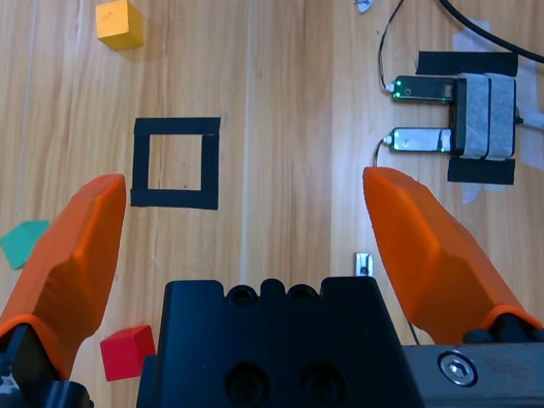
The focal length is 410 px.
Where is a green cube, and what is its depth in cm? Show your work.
Pixel: (23, 243)
Endpoints: (7, 260), (32, 220)
Apparent size = √((32 - 7)² + (260 - 220)²) = 47 px
Physical size ≈ 5.1 cm
Depth = focal length · physical size / apparent size = 410 · 5.1 / 47 = 44.5 cm
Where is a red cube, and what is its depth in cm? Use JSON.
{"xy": [126, 351], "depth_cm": 40.2}
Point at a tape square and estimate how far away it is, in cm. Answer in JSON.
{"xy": [176, 196], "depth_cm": 45.3}
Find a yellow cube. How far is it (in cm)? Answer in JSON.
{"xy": [120, 24], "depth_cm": 45.0}
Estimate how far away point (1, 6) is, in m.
0.542
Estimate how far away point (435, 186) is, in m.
0.391
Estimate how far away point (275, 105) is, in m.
0.437
